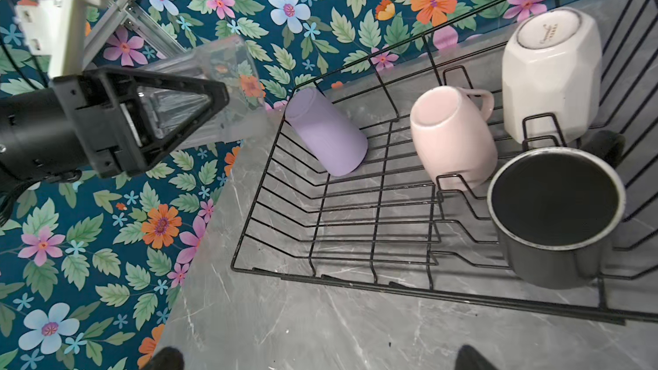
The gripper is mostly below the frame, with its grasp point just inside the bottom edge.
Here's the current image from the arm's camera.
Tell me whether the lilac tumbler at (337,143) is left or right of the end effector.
Confirmed: right.

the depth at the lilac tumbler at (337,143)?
I'd say 455 mm.

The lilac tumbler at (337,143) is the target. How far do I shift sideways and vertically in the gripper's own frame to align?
Move 40 mm right and 55 mm down.

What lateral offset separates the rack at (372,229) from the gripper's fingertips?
Maybe 92 mm right.

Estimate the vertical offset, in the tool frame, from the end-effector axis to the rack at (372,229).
Shift 161 mm down.

